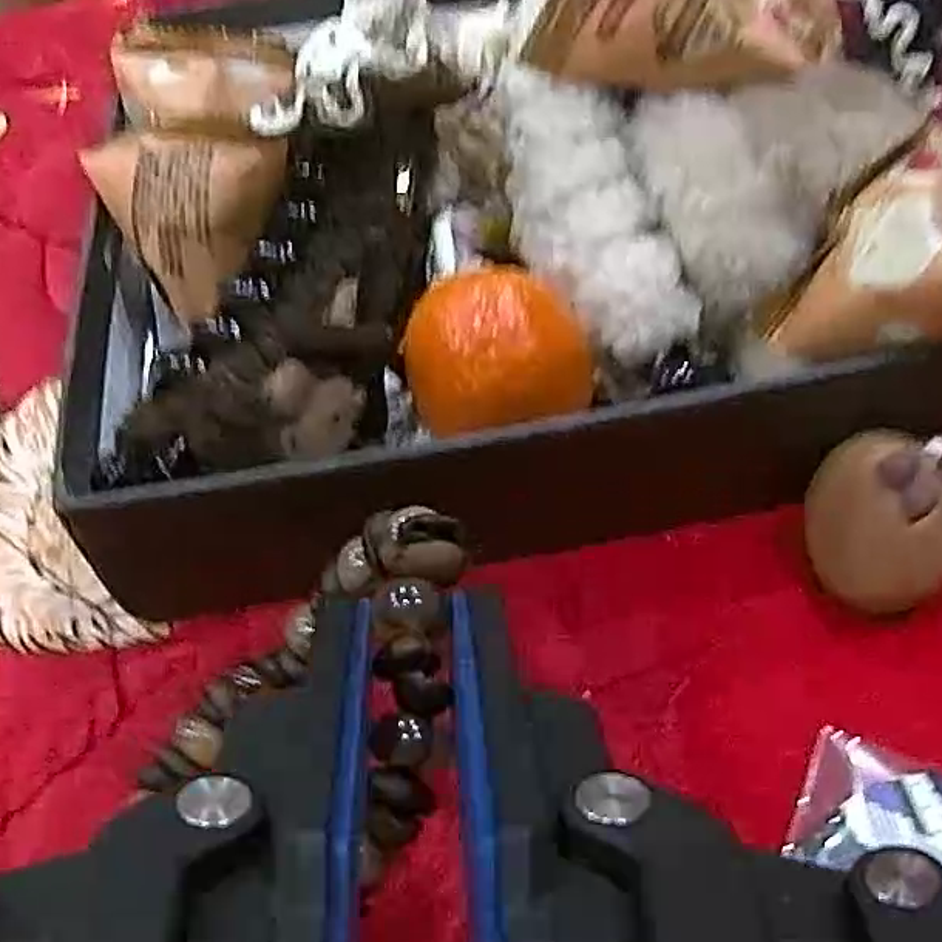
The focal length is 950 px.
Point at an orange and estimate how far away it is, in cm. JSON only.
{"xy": [490, 349], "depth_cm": 17.2}
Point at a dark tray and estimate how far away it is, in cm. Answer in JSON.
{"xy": [635, 468], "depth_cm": 16.9}
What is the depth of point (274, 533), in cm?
16.5
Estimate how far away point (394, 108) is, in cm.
21.0
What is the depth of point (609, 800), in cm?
7.5
